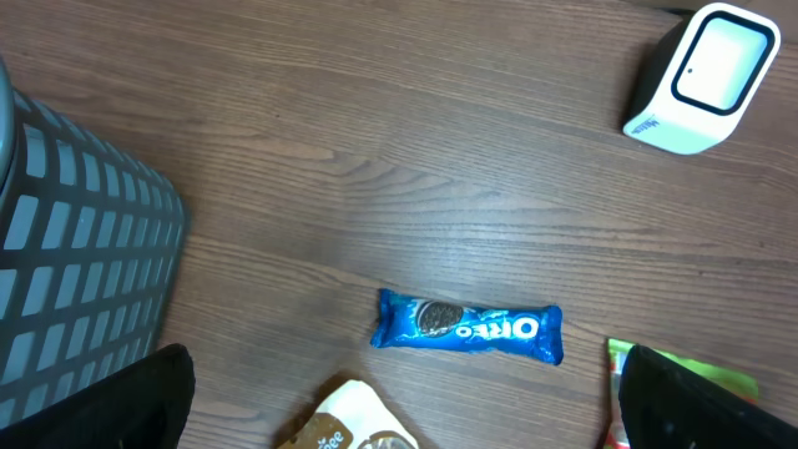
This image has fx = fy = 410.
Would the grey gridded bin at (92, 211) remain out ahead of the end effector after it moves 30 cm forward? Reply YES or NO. NO.
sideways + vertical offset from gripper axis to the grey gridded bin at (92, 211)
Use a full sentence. Aligning the claw with the grey gridded bin at (92, 211) in the tool frame takes 184 mm to the left and 26 mm down.
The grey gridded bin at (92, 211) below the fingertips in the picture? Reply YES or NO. NO.
